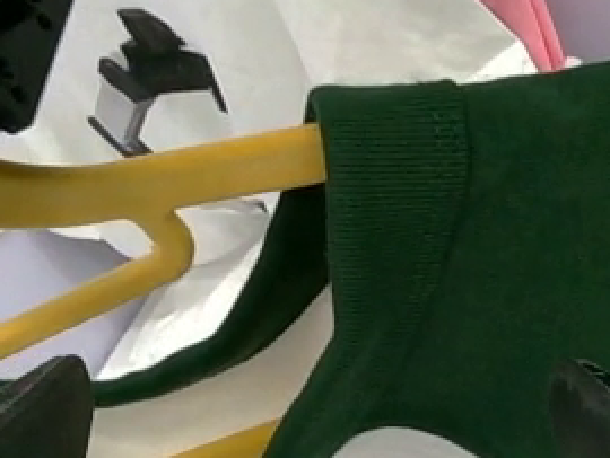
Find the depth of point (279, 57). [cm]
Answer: About 50.5 cm.
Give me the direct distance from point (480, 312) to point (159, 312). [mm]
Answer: ~722 mm
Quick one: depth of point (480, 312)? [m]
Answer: Approximately 0.167 m.
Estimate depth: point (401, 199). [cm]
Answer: Somewhere near 14.9 cm.
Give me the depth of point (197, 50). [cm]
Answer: Close to 57.0 cm.
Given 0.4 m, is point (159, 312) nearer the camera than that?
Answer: no
